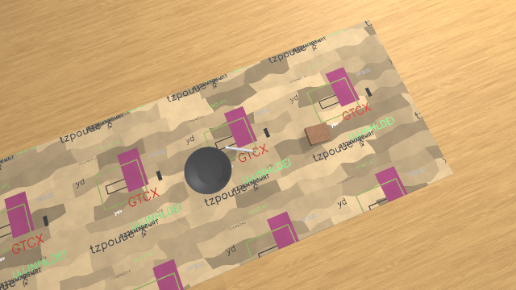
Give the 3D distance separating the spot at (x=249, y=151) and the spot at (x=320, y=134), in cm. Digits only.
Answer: 23.7
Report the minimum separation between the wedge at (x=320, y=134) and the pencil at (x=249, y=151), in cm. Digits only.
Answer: 16.9
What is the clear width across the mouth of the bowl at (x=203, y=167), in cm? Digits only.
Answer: 14.4
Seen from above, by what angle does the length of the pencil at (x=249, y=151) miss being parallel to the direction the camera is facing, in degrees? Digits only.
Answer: 80
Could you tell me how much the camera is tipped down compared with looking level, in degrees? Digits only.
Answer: 78
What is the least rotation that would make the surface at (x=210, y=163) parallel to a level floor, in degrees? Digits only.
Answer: 0
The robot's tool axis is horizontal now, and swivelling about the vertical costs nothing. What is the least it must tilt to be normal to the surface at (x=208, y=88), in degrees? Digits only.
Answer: 90
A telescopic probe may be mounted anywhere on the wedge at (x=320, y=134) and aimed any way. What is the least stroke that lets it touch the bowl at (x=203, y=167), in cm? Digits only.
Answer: 26.1
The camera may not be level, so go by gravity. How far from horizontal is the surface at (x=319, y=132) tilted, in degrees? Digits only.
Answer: 15
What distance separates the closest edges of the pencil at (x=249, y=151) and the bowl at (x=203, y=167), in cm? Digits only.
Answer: 3.0
